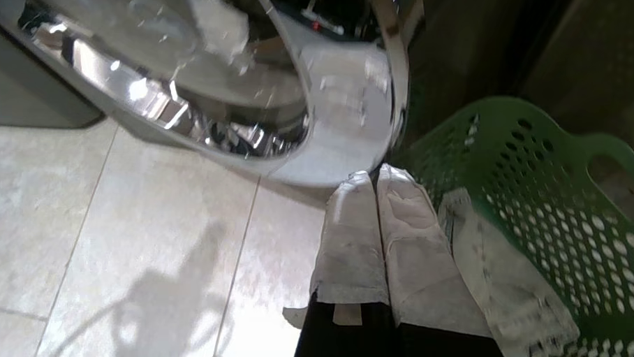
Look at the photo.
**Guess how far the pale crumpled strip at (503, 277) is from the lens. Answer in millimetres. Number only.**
702

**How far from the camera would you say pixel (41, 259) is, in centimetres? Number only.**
91.3

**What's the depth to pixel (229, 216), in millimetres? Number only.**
893

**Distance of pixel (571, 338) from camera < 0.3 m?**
no

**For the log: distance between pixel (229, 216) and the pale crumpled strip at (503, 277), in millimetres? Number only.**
516

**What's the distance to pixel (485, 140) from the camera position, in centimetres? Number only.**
65.3

